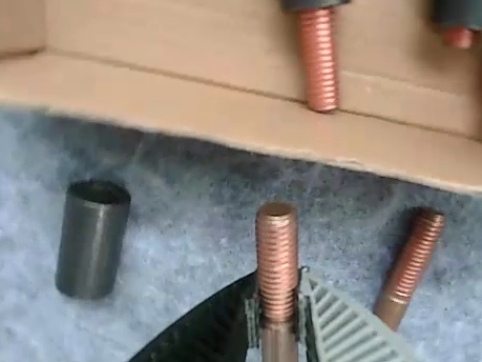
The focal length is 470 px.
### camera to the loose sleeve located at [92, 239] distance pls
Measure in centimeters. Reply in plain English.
The range from the camera to the loose sleeve located at [92, 239] is 13.9 cm.

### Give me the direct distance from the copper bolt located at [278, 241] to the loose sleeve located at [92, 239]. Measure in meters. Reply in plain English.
Measured point to point, the copper bolt located at [278, 241] and the loose sleeve located at [92, 239] are 0.061 m apart.

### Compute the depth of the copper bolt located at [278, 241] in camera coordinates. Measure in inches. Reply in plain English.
The copper bolt located at [278, 241] lies at roughly 4.3 in from the camera.

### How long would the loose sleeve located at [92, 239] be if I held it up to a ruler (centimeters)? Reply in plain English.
The estimated length of the loose sleeve located at [92, 239] is 3.6 cm.

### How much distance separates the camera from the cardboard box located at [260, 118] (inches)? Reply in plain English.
Measured from the camera, the cardboard box located at [260, 118] is 4.4 in away.

